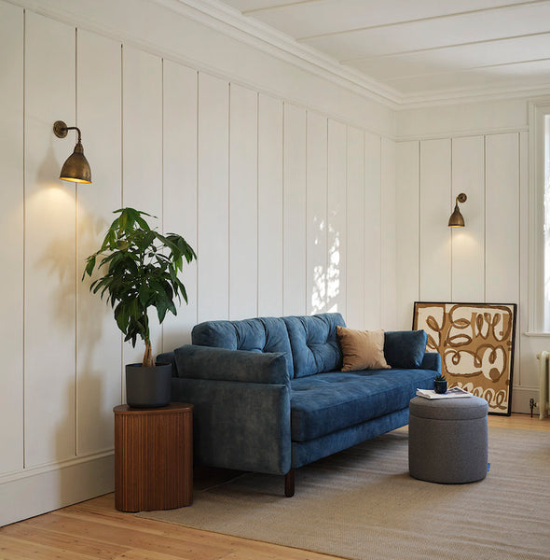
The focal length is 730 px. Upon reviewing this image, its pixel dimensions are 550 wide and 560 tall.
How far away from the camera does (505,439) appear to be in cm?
547

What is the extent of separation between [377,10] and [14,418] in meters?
3.40

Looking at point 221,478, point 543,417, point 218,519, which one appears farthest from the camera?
point 543,417

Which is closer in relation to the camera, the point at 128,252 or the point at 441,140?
the point at 128,252

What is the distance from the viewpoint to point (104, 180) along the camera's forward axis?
4066mm

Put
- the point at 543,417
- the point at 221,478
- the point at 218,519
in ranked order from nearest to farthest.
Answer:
the point at 218,519 < the point at 221,478 < the point at 543,417

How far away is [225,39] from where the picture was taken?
4973 millimetres

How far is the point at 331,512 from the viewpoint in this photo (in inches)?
145

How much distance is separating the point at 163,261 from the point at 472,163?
4106mm

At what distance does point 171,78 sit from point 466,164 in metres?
3.47

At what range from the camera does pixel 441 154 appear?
709cm

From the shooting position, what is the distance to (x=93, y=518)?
3.61 m

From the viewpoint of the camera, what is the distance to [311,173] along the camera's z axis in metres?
5.95

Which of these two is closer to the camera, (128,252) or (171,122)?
(128,252)

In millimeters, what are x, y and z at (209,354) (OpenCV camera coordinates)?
(-369, 416, 4086)

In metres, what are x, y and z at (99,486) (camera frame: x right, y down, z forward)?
(-0.97, 1.14, 4.01)

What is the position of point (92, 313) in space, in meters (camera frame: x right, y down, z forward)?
(-1.00, 0.18, 3.98)

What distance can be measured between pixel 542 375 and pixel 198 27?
4005mm

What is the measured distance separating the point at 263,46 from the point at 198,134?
1020mm

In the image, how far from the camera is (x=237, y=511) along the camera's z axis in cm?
369

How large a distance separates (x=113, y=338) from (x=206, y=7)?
2200mm

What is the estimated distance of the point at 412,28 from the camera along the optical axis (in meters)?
5.20

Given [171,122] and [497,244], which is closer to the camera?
[171,122]
